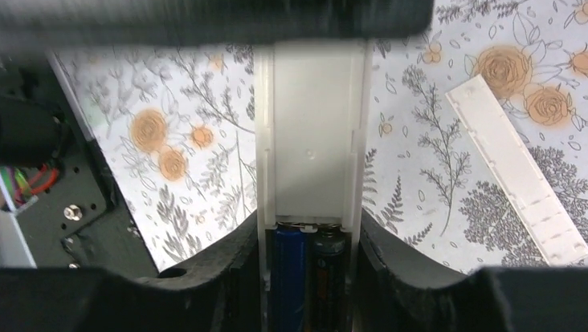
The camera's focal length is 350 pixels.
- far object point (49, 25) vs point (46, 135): point (46, 135)
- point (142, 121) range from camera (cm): 33
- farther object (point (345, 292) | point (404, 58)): point (404, 58)
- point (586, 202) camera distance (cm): 23
